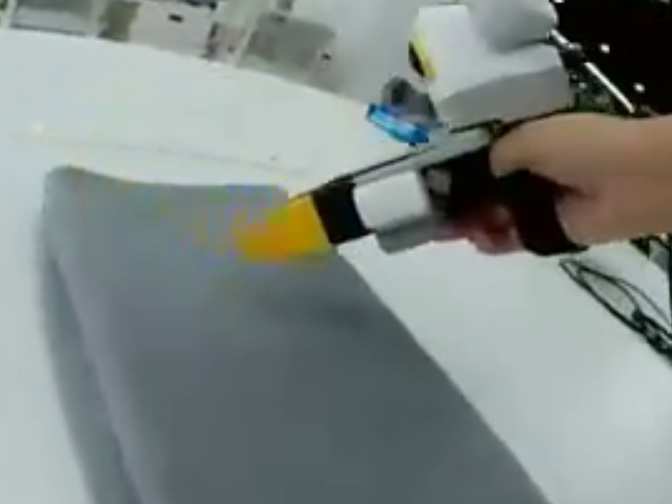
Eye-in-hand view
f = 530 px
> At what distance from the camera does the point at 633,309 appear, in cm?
About 78.3 centimetres.
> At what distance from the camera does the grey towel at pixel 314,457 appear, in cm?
About 14.8 centimetres.
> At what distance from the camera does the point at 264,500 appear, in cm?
About 12.7 centimetres.
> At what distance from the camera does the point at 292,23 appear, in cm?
About 282.7 centimetres.
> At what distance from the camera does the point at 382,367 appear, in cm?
About 20.5 centimetres.
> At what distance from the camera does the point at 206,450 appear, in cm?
About 13.4 centimetres.
